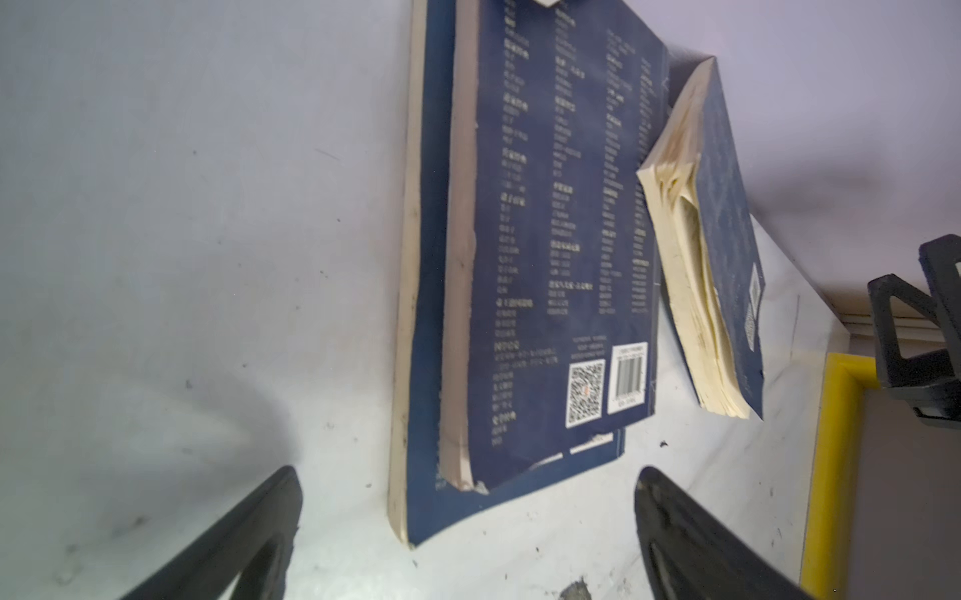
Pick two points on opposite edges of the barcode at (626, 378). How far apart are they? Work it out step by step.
Real size ~ 3.0 cm
Opposite edges: (626, 408), (628, 344)
Apparent size = sqrt((628 - 626)**2 + (408 - 344)**2) = 64 px
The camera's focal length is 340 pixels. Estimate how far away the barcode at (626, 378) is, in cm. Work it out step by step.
Depth = focal length * real size / apparent size = 340 * 3.0 / 64 = 15.9 cm
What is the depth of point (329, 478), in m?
0.110
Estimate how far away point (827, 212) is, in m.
0.328
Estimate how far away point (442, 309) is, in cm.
11.5
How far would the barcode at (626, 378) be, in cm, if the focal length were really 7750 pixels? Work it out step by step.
Depth = focal length * real size / apparent size = 7750 * 3.0 / 64 = 363.3 cm
